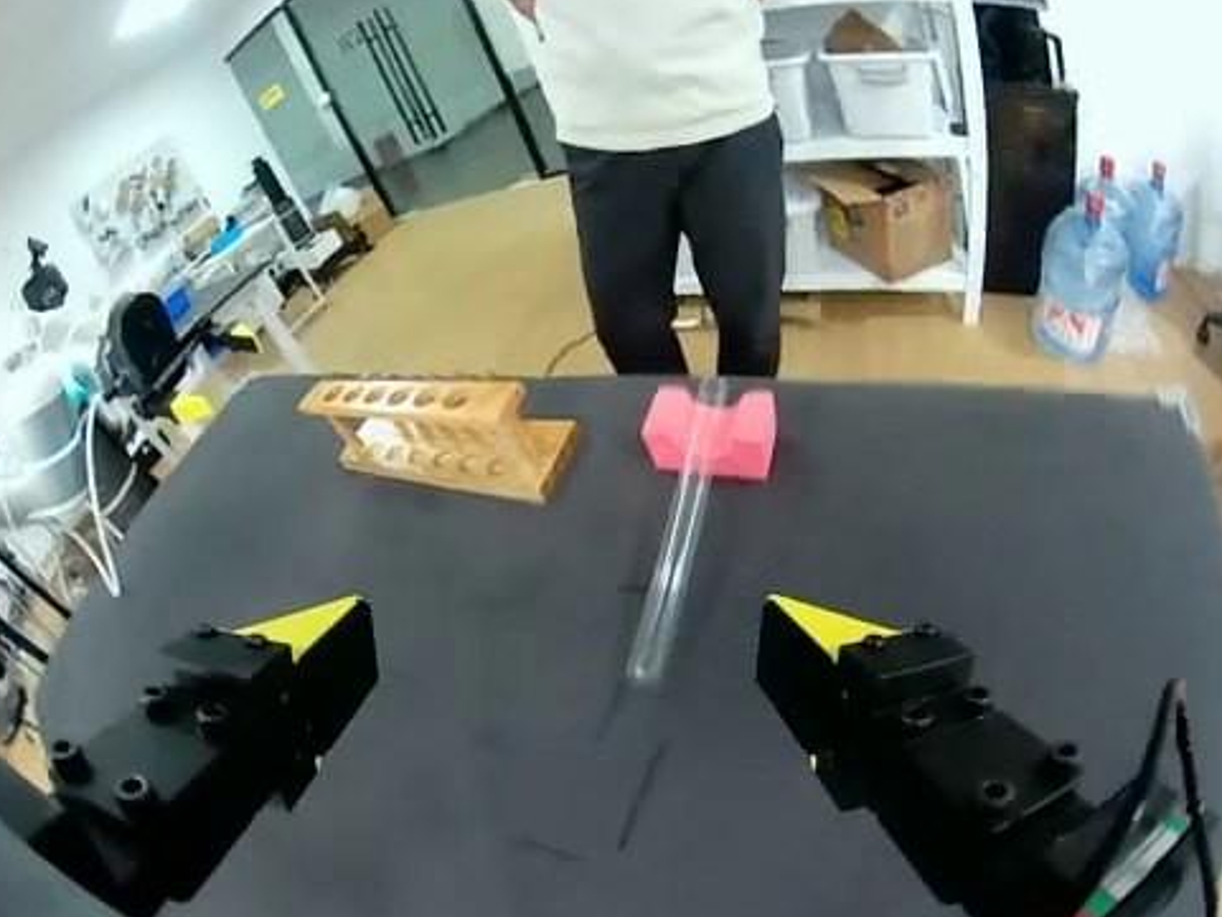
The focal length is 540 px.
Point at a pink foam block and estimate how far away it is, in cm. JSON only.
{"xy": [738, 435], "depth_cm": 32.0}
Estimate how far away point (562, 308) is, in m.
2.11
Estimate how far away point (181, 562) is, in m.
0.48
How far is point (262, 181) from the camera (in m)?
3.18
